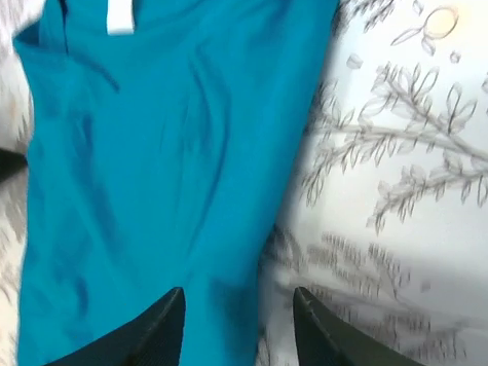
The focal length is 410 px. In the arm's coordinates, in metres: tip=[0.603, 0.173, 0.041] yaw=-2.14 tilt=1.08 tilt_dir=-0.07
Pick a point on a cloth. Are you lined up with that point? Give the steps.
Cloth: pixel (172, 206)
Going straight down, the gripper lands at: (263, 292)
Offset right in the image ≈ -0.054 m
Offset up in the image ≈ 0.038 m
Image right, in the arm's axes = (cos(yaw), sin(yaw)) = (cos(-2.14), sin(-2.14)) = (-0.539, -0.842)
Image up, in the arm's axes = (-sin(yaw), cos(yaw)) = (0.842, -0.539)
Move = offset right × image right + offset up × image up = -0.054 × (-0.539, -0.842) + 0.038 × (0.842, -0.539) = (0.061, 0.025) m
Goal = tip + move = (0.603, 0.173) + (0.061, 0.025) = (0.664, 0.198) m
Length of the move = √(0.061² + 0.025²) = 0.066 m
Lined up (within 0.02 m)? 0.066 ≥ 0.02, so no
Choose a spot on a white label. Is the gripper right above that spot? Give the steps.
White label: pixel (119, 8)
Going straight down, the gripper lands at: (263, 292)
Offset right in the image ≈ -0.092 m
Offset up in the image ≈ 0.148 m
Image right, in the arm's axes = (cos(yaw), sin(yaw)) = (cos(-2.14), sin(-2.14)) = (-0.539, -0.842)
Image up, in the arm's axes = (-sin(yaw), cos(yaw)) = (0.842, -0.539)
Move = offset right × image right + offset up × image up = -0.092 × (-0.539, -0.842) + 0.148 × (0.842, -0.539) = (0.174, -0.002) m
Goal = tip + move = (0.603, 0.173) + (0.174, -0.002) = (0.777, 0.171) m
Length of the move = √(0.174² + (-0.002)²) = 0.174 m
Lined up (within 0.02 m)? 0.174 ≥ 0.02, so no
